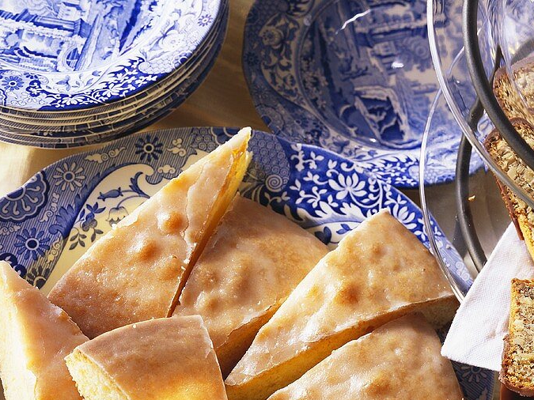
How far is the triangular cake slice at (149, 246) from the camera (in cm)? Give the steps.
Opposite edges: (250, 129), (66, 313)
Real size ≈ 13.6 cm
Size in the image = √((250 − 66)² + (313 − 129)²) = 260 px
Focal length ≈ 1690 px
Distance from the camera = focal length × real size ÷ size in the image = 1690 × 13.6 ÷ 260 = 88.4 cm
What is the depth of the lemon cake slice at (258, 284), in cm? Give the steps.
Opposite edges: (324, 244), (221, 371)
Real size ≈ 8.7 cm
Size in the image = √((324 − 221)² + (371 − 244)²) = 164 px
Distance from the camera = focal length × real size ÷ size in the image = 1690 × 8.7 ÷ 164 = 89.7 cm
